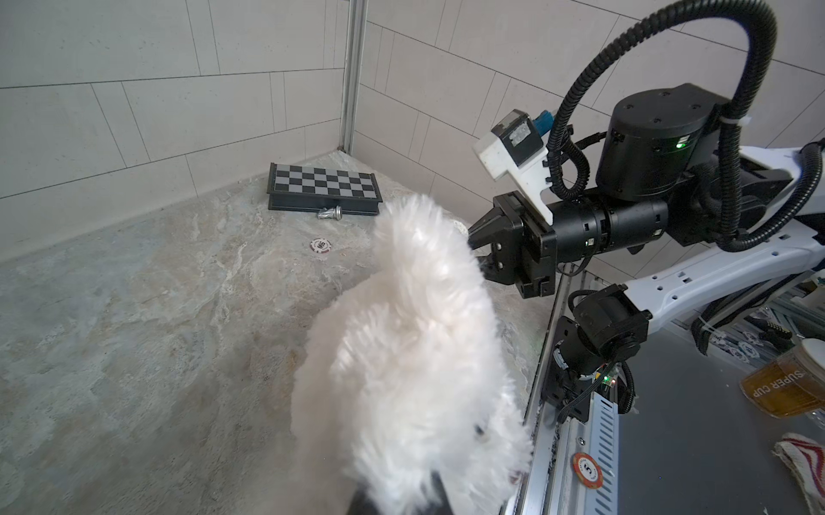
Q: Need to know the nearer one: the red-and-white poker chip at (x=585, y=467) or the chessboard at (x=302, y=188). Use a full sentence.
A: The nearer to the camera, of the red-and-white poker chip at (x=585, y=467) and the chessboard at (x=302, y=188), is the red-and-white poker chip.
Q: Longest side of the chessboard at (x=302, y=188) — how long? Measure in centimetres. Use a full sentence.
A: Along its longest axis, the chessboard at (x=302, y=188) measures 24.6 cm.
